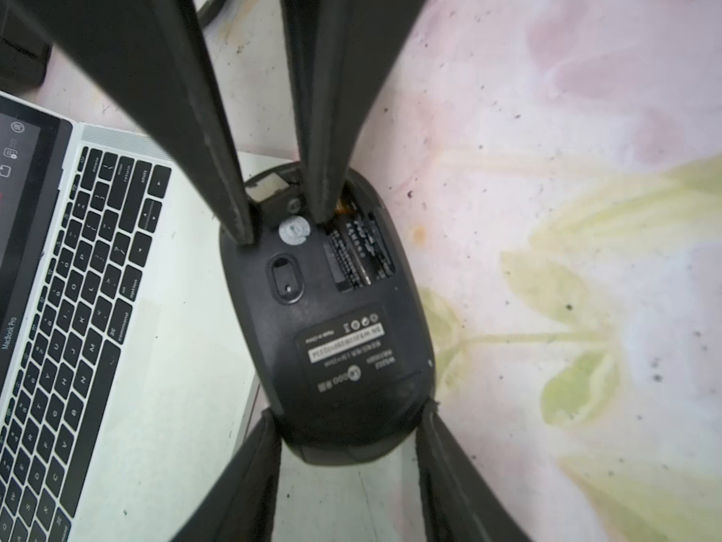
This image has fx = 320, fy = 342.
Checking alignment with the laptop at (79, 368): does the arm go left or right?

left

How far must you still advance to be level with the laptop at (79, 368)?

about 7.9 cm

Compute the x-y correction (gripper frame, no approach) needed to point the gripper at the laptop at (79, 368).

16.2 cm to the left, 5.7 cm down

